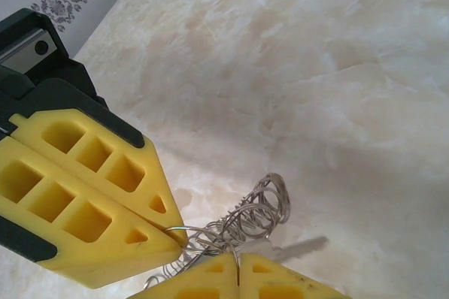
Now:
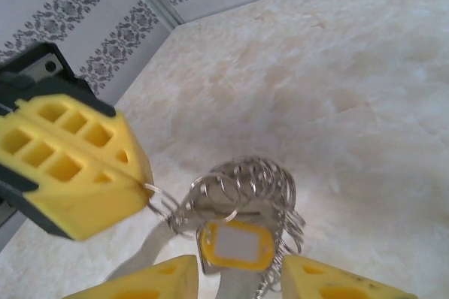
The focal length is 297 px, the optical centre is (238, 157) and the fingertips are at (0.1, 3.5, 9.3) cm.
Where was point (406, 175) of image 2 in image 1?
[422, 152]
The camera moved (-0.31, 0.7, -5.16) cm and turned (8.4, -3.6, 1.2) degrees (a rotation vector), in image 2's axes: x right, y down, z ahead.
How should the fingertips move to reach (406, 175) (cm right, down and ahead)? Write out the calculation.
Same point in image 1: (422, 152)
Lens distortion: small
Without the rotation = (422, 152) rotated by (-8.4, 3.6, -1.2) degrees = (451, 192)
Shift in x = 451 - 406 = 45 px
Pixels from centre = 451 - 238 = 213 px
Depth = (focal length · move right - pixels from centre · move ahead) / shift = (297 · (-0.31) - 213 · (-5.16)) / 45 = (-92.07 - (-1099.08)) / 45 = 1007.01 / 45 = 22.4 cm
Right of the camera = (x - centre x) · depth / focal length = (406 - 238) · 22.4 / 297 = 12.7 cm
Down from the camera = (y - centre y) · depth / focal length = (175 - 157) · 22.4 / 297 = 1.4 cm
Offset = (right, down, depth) - fingertips = (12.7, 1.4, 22.4) - (0.1, 3.5, 9.3) = (12.6, -2.1, 13.1) cm
Between the fingers? no
